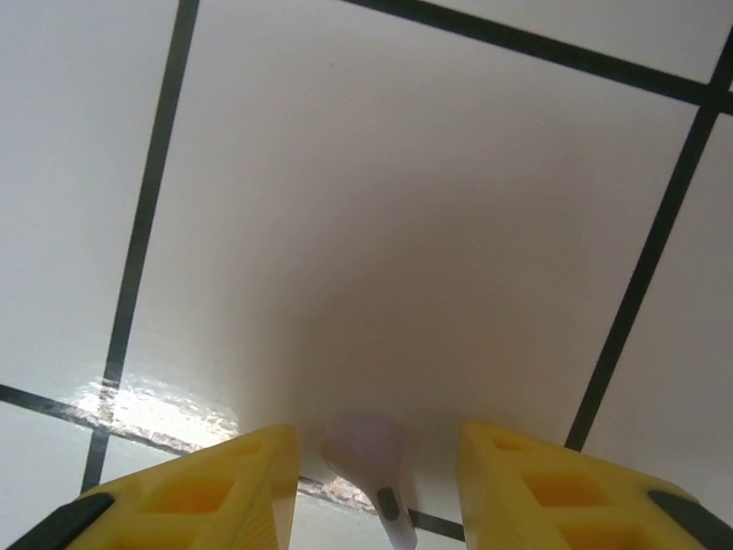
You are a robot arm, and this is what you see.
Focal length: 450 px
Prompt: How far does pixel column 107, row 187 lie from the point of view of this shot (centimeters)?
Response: 9.2 cm

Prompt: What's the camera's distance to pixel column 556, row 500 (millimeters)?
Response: 72 mm

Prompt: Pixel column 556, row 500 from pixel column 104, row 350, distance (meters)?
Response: 0.093 m

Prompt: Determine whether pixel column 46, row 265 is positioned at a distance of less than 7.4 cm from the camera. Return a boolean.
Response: False

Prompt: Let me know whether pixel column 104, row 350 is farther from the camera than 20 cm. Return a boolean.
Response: False

